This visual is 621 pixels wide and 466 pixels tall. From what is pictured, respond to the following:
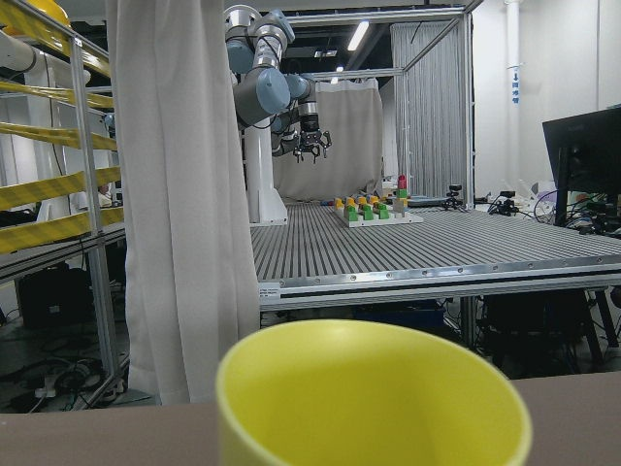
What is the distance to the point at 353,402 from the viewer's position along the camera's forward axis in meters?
0.162

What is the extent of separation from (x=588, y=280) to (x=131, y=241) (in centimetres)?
100.4

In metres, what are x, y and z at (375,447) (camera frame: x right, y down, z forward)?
(0.023, 0.075, 0.161)

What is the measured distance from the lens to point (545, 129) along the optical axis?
2.026 metres

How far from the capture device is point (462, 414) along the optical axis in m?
0.136

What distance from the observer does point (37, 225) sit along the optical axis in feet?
5.554

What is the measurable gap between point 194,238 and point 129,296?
20.9cm

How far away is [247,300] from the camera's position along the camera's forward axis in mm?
966

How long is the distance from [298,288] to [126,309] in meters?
0.368

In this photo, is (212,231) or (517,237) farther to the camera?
(517,237)

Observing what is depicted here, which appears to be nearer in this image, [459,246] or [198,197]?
[198,197]

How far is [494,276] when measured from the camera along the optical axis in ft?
3.295

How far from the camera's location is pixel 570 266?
101.4cm

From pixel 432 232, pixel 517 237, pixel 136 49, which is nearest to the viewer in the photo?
pixel 136 49

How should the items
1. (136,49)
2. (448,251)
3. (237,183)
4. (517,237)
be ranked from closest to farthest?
(136,49) < (237,183) < (448,251) < (517,237)

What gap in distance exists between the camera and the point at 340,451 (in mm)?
162

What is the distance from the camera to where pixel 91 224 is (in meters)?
2.071

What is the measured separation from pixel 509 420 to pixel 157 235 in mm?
842

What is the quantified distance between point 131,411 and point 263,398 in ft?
1.033

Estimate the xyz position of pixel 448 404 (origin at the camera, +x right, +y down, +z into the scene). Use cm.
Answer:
(4.3, 5.3, 14.2)

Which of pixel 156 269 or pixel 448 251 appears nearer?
pixel 156 269

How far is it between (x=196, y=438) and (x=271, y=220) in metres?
1.700

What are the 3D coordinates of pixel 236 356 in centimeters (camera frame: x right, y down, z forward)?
(-2.2, 3.6, 13.3)
